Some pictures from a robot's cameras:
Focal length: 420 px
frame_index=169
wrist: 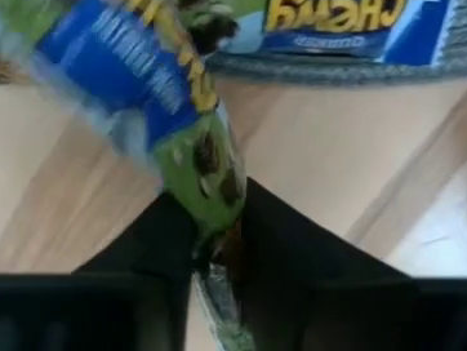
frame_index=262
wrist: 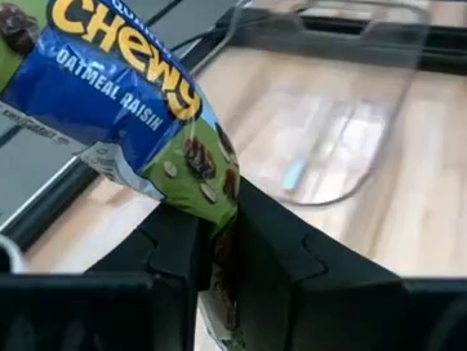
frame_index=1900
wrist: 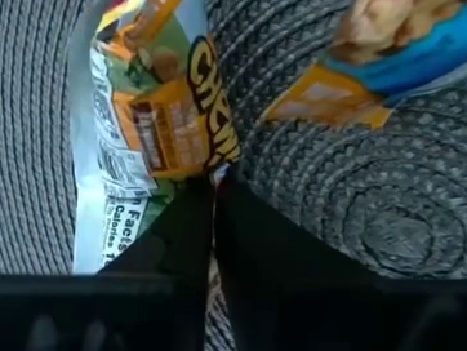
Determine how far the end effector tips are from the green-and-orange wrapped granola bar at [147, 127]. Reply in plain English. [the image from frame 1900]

My estimate: 1.3 in.

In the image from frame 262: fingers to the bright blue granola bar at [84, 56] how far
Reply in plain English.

Close to 2.2 in.

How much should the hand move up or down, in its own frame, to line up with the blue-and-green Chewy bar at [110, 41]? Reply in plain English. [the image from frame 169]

A correction of 1.7 in up.

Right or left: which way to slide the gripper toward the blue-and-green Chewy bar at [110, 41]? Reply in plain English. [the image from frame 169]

Looks like left.

